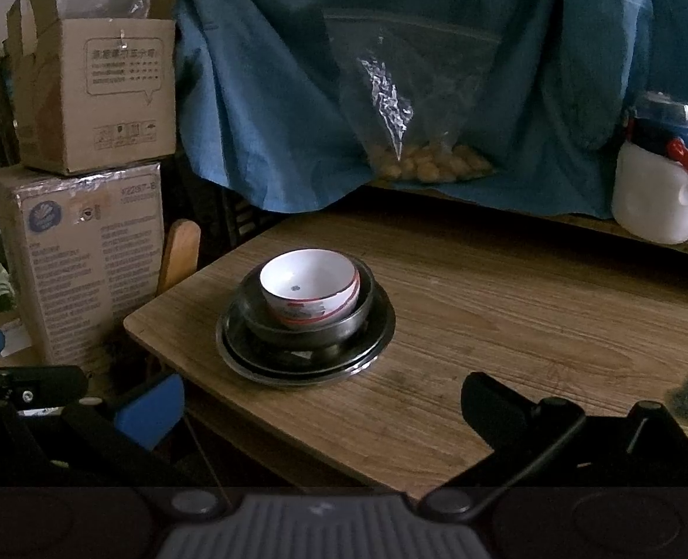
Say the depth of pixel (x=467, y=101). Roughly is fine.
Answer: In this image, the depth of pixel (x=467, y=101) is roughly 50 centimetres.
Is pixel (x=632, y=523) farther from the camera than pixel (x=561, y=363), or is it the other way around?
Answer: Between pixel (x=561, y=363) and pixel (x=632, y=523), the one that lies farther from the camera is pixel (x=561, y=363).
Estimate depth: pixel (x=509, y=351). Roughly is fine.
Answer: Relative to the camera, pixel (x=509, y=351) sits at a depth of 38 centimetres.
